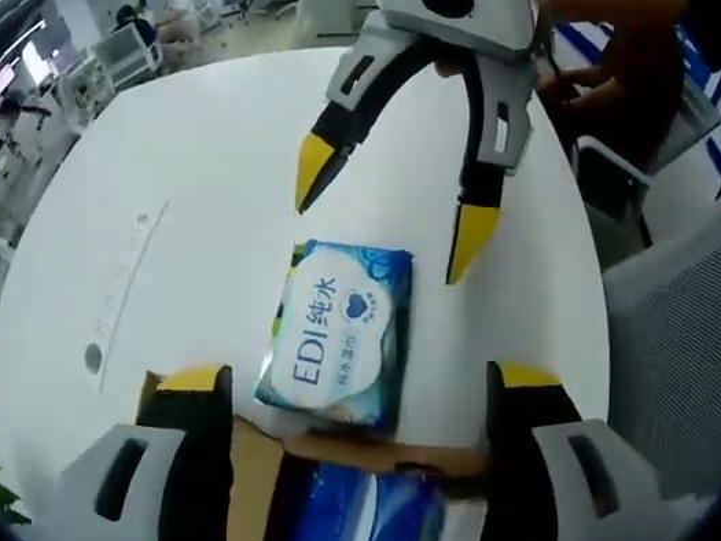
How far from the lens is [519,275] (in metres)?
0.266

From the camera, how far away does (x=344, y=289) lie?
198mm

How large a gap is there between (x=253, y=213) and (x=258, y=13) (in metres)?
4.461

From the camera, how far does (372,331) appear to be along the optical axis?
18.7 cm

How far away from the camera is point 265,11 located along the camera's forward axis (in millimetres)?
2713

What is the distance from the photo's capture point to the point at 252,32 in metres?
2.408

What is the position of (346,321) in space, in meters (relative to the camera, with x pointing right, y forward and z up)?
(-0.009, 0.190, -0.034)

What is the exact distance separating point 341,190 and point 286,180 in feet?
0.234

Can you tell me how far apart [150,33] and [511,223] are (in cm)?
313.9

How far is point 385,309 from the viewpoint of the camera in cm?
19.1

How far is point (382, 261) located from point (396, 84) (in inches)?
4.89

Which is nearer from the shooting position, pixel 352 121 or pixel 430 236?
pixel 352 121

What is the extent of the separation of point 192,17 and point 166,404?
3.522 metres

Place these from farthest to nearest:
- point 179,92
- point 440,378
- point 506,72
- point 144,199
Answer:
point 179,92 > point 144,199 > point 440,378 > point 506,72

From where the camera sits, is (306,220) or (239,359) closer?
(239,359)

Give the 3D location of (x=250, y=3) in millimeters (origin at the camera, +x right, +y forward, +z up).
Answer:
(-1526, 2521, 3658)

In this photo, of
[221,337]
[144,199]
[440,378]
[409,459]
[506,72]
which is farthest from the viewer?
[144,199]

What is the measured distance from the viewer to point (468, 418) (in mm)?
218

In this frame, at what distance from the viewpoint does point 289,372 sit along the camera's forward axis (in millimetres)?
183

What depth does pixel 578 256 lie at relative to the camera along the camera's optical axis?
10.53 inches

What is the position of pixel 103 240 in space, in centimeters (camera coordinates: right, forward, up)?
(-39.7, 31.8, 3.2)

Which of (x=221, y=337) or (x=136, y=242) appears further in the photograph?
(x=136, y=242)

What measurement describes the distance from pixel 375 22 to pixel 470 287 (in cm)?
23.3
